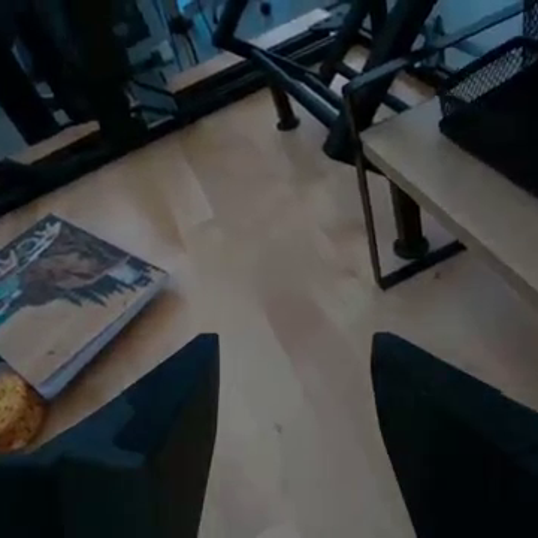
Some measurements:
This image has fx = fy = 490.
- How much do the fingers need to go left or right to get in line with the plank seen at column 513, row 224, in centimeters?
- Around 11.0 cm right.
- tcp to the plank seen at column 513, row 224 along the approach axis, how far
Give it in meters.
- That'd be 0.118 m.
